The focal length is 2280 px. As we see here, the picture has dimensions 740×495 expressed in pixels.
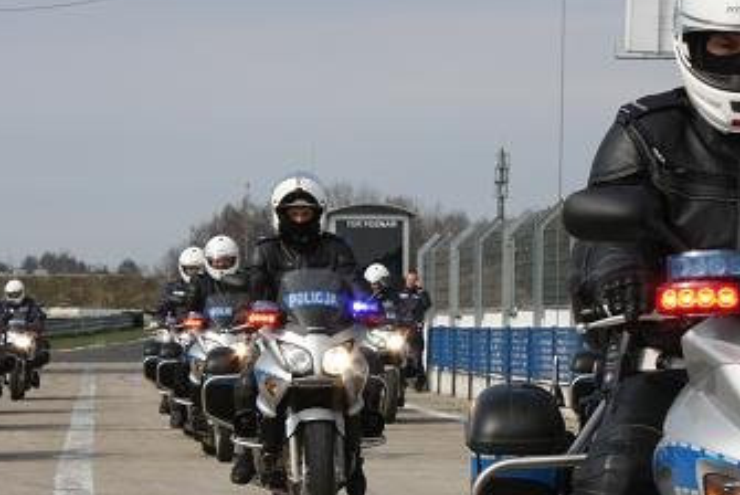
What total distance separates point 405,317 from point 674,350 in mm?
25897

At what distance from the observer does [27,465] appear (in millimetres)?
18262

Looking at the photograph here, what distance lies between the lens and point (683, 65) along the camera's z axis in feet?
16.7

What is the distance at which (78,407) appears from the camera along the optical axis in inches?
1239

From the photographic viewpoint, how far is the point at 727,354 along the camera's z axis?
14.1 ft

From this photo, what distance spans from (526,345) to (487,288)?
4.89 m

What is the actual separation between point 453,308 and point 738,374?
1330 inches

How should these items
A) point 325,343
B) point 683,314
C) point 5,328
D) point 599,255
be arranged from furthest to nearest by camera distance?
point 5,328 → point 325,343 → point 599,255 → point 683,314

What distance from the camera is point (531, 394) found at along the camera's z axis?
5542 mm

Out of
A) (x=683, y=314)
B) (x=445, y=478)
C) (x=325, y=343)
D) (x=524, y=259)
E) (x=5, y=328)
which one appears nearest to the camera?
(x=683, y=314)

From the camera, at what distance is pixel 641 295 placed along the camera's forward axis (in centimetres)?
464

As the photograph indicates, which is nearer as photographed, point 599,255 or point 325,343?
point 599,255

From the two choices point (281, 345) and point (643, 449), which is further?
point (281, 345)

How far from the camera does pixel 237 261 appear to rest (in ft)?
71.4

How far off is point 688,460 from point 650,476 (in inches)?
14.8

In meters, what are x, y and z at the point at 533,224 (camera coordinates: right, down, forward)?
(2.10, -0.30, 29.58)

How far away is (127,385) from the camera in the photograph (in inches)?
1666

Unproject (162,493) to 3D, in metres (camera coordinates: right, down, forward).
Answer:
(-1.37, 1.63, 15.06)

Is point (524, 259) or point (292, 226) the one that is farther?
point (524, 259)

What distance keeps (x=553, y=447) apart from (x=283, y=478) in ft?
23.4

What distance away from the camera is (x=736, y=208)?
5.05 m

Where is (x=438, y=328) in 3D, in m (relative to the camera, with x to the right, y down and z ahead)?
(1.14, 1.35, 38.28)

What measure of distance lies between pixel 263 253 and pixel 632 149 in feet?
27.9
